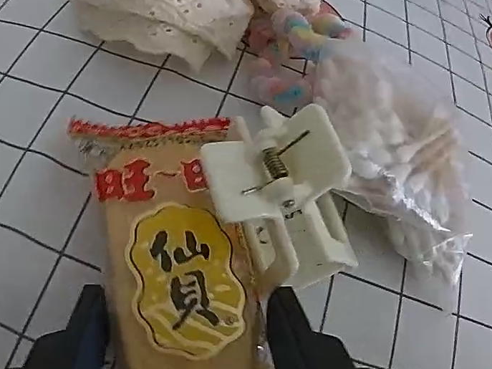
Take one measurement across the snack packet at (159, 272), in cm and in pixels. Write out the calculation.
True span ≈ 3.7 cm
Opposite edges: (106, 283), (249, 256)
Span in pixels = √((249 - 106)² + (283 - 256)²) = 146 px
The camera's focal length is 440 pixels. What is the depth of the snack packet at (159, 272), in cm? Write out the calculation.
Depth = focal length × true span / span in pixels = 440 × 3.7 / 146 = 11.2 cm
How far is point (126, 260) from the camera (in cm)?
10.9
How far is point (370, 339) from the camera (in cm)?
13.3
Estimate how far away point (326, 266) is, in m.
0.109
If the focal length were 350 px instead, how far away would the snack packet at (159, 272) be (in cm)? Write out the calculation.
Depth = focal length × true span / span in pixels = 350 × 3.7 / 146 = 8.9 cm
